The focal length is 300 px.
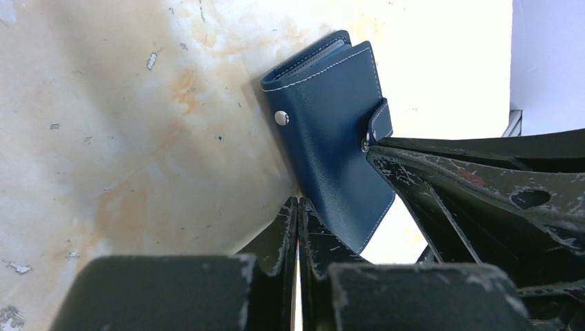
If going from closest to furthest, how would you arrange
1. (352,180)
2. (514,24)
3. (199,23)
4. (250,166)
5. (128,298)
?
(128,298) < (199,23) < (250,166) < (352,180) < (514,24)

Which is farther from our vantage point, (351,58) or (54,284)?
(351,58)

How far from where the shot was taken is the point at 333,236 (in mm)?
96

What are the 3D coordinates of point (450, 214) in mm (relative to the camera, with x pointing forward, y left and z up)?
(124, -64, -20)

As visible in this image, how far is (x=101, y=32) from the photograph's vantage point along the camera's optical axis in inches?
3.50

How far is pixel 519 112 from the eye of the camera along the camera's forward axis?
548 millimetres

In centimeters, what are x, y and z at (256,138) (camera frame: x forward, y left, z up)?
(13.4, 1.8, 1.2)

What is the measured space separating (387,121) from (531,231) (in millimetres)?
94

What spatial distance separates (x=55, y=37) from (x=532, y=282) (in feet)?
0.534

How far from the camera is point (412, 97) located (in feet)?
0.780

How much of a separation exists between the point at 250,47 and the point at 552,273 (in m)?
0.134

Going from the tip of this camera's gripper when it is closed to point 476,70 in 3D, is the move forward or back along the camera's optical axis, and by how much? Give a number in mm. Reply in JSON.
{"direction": "forward", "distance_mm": 193}

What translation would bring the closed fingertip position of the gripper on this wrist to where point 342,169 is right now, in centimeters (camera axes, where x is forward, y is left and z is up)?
(0.7, -2.4, 1.7)

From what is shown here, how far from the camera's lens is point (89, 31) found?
87mm

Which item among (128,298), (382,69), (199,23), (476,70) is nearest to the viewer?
(128,298)

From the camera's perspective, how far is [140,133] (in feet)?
0.327

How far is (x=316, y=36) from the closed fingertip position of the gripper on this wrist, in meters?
0.087

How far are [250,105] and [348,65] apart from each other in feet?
0.184

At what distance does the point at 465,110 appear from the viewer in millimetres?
330

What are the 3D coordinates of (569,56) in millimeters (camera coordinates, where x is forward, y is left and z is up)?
(474, -438, 175)

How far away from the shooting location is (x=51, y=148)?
8.4 cm

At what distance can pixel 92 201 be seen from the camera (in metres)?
0.092

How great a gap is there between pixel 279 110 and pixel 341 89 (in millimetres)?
37

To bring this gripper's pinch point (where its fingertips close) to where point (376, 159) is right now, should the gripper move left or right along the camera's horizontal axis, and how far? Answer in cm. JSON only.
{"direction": "right", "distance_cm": 3.9}

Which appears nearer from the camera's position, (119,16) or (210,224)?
(119,16)

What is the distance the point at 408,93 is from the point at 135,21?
19.5cm

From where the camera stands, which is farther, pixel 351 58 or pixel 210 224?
pixel 351 58
